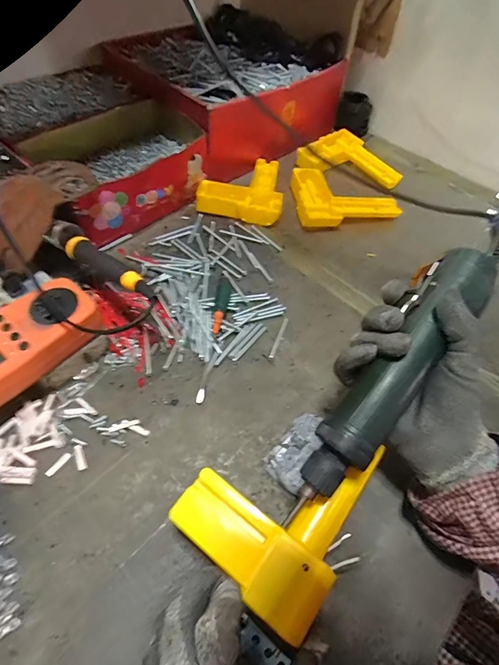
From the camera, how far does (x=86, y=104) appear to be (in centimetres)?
52.7

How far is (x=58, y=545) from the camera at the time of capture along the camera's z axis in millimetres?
284

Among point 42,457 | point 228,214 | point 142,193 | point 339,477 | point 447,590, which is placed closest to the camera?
point 339,477

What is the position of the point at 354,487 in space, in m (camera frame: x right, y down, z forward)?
(0.076, 0.113, 0.270)

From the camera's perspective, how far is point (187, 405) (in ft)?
1.17

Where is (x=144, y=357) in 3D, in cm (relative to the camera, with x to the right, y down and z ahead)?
(-10.8, 2.5, 38.1)

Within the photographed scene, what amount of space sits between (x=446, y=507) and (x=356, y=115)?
0.67 m

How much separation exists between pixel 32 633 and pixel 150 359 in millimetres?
224

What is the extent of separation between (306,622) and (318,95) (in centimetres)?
68.3

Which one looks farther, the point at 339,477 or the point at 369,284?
the point at 369,284

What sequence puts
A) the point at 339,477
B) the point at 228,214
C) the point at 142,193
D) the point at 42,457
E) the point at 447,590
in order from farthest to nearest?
the point at 228,214 > the point at 142,193 > the point at 42,457 > the point at 447,590 > the point at 339,477

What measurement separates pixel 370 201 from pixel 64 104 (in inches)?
17.66

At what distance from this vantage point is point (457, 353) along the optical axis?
25.8 centimetres

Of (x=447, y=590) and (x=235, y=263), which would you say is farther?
(x=235, y=263)

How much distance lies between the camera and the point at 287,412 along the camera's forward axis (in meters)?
0.36

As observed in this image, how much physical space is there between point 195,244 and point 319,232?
172 mm

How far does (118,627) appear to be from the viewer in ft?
0.85

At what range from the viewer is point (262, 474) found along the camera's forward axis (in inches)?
12.75

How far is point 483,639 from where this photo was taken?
0.38m

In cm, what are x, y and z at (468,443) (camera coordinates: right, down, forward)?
(15.4, 7.9, 26.2)

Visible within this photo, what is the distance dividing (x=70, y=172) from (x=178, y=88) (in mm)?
200

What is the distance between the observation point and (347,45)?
1.904ft
